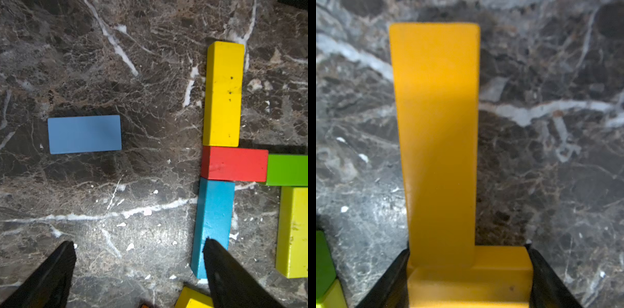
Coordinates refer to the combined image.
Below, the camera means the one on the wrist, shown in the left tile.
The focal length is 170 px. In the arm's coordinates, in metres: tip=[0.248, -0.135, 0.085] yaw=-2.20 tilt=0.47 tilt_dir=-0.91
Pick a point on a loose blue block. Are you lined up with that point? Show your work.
Loose blue block: pixel (85, 134)
Where the gripper would land: (126, 203)
Offset right in the picture ≈ -0.035 m
Offset up in the picture ≈ 0.062 m
Picture right, in the arm's axes = (cos(yaw), sin(yaw)) = (cos(-2.20), sin(-2.20)) = (-0.589, -0.808)
Picture up, in the arm's axes = (-sin(yaw), cos(yaw)) = (0.808, -0.589)
Move = offset right × picture right + offset up × picture up = -0.035 × (-0.589, -0.808) + 0.062 × (0.808, -0.589) = (0.071, -0.008) m
Goal = tip + move = (0.248, -0.135) + (0.071, -0.008) = (0.319, -0.143) m
Distance to move = √(0.071² + (-0.008)²) = 0.071 m
Lined up (within 0.02 m)? 0.071 ≥ 0.02, so no
